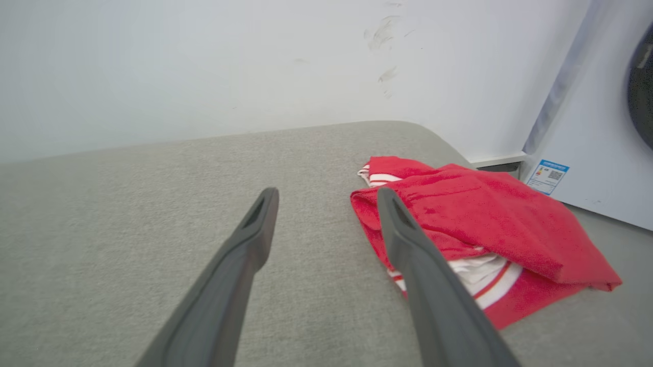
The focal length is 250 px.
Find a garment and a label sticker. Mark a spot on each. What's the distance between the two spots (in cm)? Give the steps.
Garment: pixel (485, 218), depth ≈ 20.1 cm
Label sticker: pixel (548, 176), depth ≈ 71.2 cm
Offset across the image ≈ 52.8 cm
Depth offset = 71.2 − 20.1 = 51.1 cm
Distance = √(offset across the image² + depth offset²) = √(52.8² + 51.1²) = 73.5 cm
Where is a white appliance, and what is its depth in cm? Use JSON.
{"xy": [597, 127], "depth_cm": 58.8}
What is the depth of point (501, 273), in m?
0.19
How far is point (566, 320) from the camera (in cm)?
17.4
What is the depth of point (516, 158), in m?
0.79
